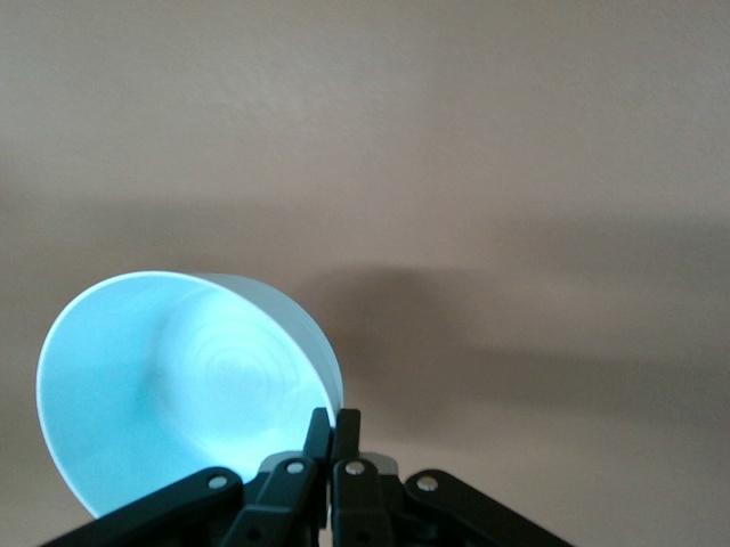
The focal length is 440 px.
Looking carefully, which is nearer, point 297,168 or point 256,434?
point 256,434

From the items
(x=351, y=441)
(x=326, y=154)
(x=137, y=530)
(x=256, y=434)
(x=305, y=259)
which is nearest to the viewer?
(x=137, y=530)

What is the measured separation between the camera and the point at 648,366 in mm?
248

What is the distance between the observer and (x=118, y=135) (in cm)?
29.3

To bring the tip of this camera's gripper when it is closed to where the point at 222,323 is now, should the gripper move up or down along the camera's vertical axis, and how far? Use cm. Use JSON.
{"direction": "up", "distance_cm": 3.9}

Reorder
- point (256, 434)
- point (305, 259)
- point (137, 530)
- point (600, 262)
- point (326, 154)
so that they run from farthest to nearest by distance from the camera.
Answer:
point (305, 259) > point (326, 154) > point (600, 262) > point (256, 434) > point (137, 530)

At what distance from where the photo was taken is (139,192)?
0.300 metres

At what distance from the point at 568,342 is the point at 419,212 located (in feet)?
0.378

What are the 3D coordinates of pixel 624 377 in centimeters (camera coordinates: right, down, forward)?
(14.8, 5.9, 25.3)

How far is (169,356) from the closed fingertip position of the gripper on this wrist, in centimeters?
8.6

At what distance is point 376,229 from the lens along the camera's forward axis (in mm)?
266

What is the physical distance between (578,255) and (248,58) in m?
0.222

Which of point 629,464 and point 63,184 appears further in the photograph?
point 63,184

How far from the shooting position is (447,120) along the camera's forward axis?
0.240 metres

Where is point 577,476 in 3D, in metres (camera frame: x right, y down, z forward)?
(0.132, 0.127, 0.275)

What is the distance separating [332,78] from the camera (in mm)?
250

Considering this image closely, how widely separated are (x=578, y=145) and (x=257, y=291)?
18.0cm

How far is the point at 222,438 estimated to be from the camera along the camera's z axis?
0.653 feet

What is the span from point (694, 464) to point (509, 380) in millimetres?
115

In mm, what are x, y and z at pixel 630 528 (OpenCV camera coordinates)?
(166, 160, 276)

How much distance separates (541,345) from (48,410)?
0.792ft

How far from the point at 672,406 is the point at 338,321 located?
0.203m

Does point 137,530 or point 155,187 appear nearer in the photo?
point 137,530

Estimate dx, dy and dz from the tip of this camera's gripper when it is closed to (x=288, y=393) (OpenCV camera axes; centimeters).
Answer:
(-2.4, -0.8, 2.8)

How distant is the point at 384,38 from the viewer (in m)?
0.238

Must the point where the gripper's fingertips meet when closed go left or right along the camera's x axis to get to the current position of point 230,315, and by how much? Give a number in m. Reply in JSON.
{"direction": "left", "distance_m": 0.047}

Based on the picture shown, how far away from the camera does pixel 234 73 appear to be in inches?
10.36
